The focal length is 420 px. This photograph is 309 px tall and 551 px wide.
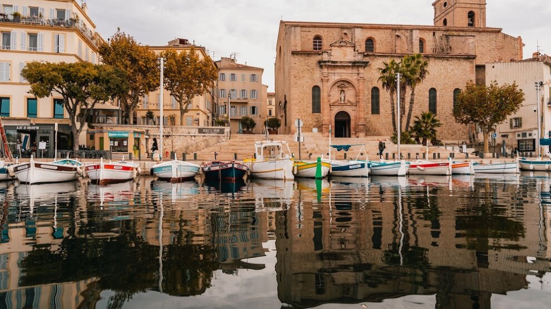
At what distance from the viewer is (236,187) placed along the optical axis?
20.5 metres

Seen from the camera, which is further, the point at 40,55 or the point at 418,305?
the point at 40,55

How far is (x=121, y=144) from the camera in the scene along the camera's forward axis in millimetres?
39281

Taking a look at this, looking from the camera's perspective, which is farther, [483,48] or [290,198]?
[483,48]

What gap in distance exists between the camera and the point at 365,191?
17.6m

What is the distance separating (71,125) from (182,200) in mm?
28914

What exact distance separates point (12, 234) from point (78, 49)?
38111mm

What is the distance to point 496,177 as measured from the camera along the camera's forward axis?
27609 mm

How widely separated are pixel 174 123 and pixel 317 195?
1608 inches

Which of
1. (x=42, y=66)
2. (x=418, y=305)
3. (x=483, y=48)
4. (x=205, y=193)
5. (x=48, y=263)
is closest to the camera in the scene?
(x=418, y=305)

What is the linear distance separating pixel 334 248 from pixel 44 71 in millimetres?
34289

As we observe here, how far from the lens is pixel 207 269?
5594 millimetres

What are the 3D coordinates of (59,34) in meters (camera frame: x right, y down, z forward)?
(-20.79, -11.56, 40.19)

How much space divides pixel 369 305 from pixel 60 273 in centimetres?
389

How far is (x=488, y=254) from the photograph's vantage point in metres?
6.24

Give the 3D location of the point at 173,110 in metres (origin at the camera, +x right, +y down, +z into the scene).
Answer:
(-13.31, -5.77, 54.34)

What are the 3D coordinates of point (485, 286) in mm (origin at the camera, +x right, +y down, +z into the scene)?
(2421, 1523, 4805)

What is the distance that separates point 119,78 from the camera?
37031 millimetres

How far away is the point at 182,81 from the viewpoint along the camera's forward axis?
43.1m

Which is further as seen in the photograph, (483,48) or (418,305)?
(483,48)

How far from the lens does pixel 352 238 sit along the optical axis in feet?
24.8

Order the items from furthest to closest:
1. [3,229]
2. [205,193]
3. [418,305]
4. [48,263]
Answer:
[205,193] → [3,229] → [48,263] → [418,305]

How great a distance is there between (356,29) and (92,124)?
32.7m
